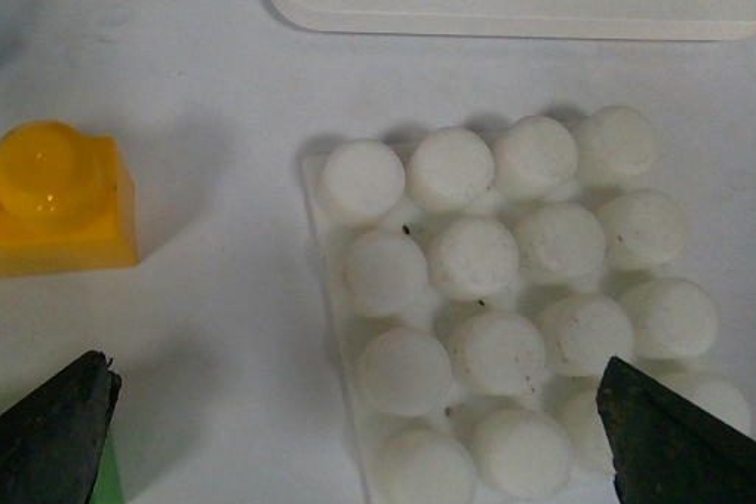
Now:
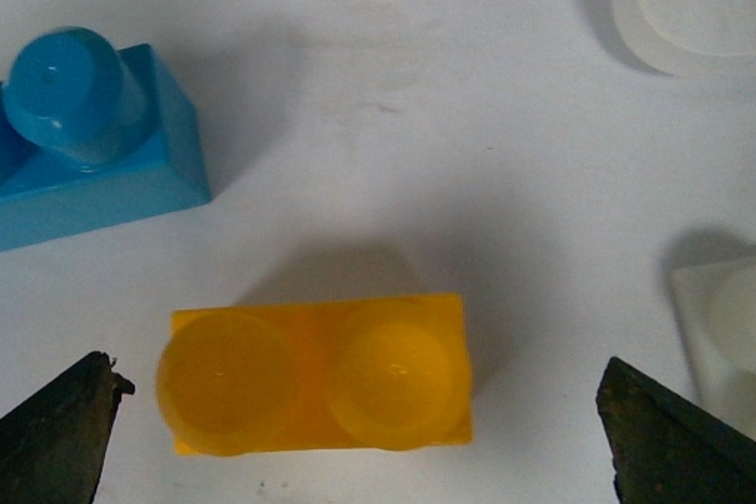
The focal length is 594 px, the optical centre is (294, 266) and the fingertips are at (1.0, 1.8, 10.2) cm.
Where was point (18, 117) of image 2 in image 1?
out of view
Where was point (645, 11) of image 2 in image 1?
out of view
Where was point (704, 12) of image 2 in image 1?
out of view
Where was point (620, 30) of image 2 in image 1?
out of view
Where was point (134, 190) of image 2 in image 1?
out of view
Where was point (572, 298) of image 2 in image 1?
[232, 180]
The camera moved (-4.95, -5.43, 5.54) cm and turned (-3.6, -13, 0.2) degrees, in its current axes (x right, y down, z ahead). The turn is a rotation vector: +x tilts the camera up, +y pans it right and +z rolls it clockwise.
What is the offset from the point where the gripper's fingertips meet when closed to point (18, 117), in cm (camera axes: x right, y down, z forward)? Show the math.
In image 1: out of view, so can't triangulate
Estimated depth: about 12.2 cm
Right of the camera = (x - centre x) * depth / focal length = (18 - 294) * 12.2 / 594 = -5.7 cm
Down from the camera = (y - centre y) * depth / focal length = (117 - 266) * 12.2 / 594 = -3.1 cm
Offset = (right, down, depth) - fingertips = (-5.7, -3.1, 12.2) - (1.0, 1.8, 10.2) = (-6.7, -4.9, 2.0) cm
If I closed now, would that point be between the fingertips? no
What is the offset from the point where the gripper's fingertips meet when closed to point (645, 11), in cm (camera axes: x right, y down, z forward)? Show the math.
In image 1: out of view, so can't triangulate
Estimated depth: about 15.9 cm
Right of the camera = (x - centre x) * depth / focal length = (645 - 294) * 15.9 / 594 = 9.4 cm
Down from the camera = (y - centre y) * depth / focal length = (11 - 266) * 15.9 / 594 = -6.8 cm
Offset = (right, down, depth) - fingertips = (9.4, -6.8, 15.9) - (1.0, 1.8, 10.2) = (8.4, -8.6, 5.7) cm
If I closed now, would that point be between the fingertips? no
